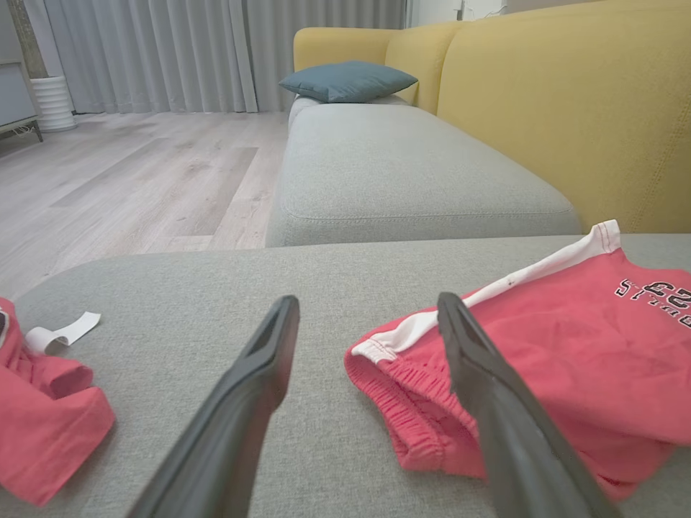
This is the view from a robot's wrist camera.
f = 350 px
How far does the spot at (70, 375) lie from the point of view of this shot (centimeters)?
around 22.0 centimeters
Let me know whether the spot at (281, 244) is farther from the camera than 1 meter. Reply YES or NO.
NO
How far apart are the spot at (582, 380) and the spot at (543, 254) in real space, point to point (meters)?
around 0.241 meters
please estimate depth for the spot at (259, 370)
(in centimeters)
around 7.9 centimeters
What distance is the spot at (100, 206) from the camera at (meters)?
around 1.463 meters
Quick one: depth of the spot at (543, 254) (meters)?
around 0.374 meters
